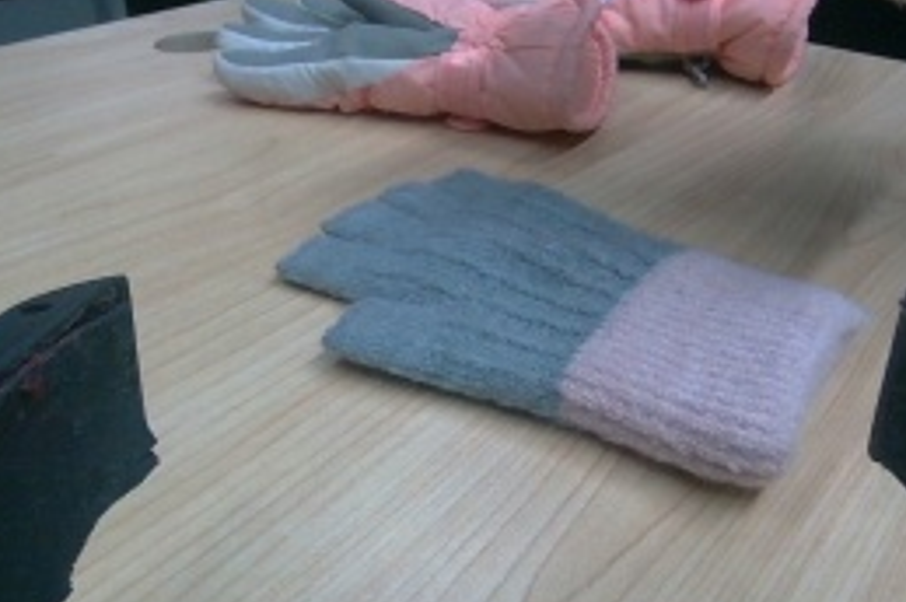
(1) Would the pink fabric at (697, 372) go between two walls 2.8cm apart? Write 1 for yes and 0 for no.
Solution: 0
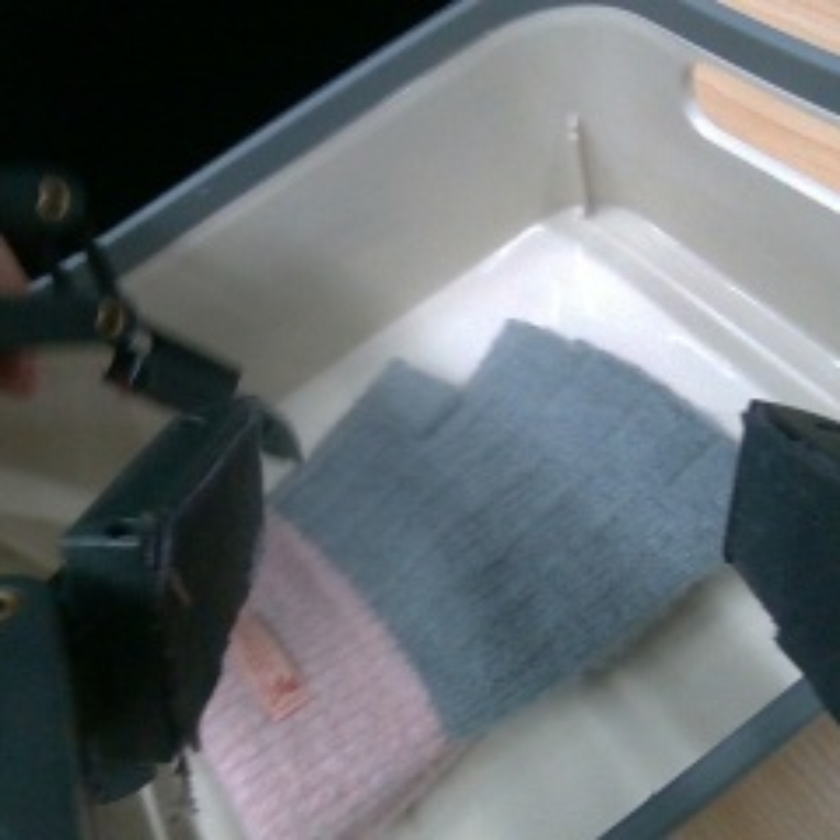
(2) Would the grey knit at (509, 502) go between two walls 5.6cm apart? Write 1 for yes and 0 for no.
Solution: 0
